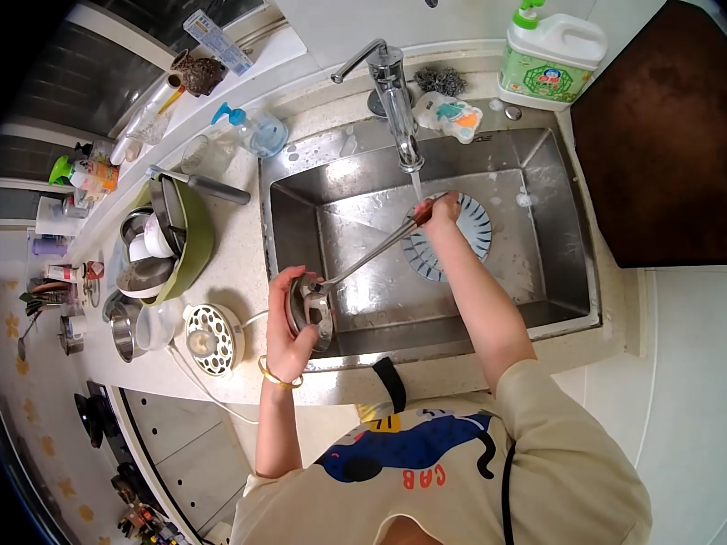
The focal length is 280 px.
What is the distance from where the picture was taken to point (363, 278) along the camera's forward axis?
70.1 centimetres

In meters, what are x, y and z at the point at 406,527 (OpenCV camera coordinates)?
(0.023, 0.177, 0.134)

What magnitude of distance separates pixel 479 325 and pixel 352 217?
468mm

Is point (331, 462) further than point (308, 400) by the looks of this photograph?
No

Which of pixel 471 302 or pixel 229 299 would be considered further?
pixel 229 299

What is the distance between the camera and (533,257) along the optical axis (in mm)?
580

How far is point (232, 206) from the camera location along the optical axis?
55.6 cm

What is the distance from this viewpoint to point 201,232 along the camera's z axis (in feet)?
1.598

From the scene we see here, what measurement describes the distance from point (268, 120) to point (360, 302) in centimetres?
47.8

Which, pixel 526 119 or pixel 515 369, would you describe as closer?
pixel 515 369

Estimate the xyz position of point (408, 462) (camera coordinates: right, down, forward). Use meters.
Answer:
(0.043, 0.207, 0.253)

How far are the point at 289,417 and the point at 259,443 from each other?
6.0 centimetres

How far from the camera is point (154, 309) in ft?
2.080

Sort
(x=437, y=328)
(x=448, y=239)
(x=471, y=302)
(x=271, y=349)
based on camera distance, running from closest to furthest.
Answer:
(x=271, y=349)
(x=471, y=302)
(x=448, y=239)
(x=437, y=328)

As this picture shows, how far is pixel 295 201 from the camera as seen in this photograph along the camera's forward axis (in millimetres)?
610

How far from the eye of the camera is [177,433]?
1.294 m

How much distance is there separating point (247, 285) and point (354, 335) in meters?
0.305

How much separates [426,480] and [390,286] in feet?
1.608

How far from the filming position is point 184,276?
0.498 meters

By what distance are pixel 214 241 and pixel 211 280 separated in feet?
0.285

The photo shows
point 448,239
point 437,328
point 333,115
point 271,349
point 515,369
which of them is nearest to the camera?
point 515,369

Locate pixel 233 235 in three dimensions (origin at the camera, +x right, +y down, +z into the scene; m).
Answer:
(-0.280, -0.082, 0.553)

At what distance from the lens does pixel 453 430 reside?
248 mm
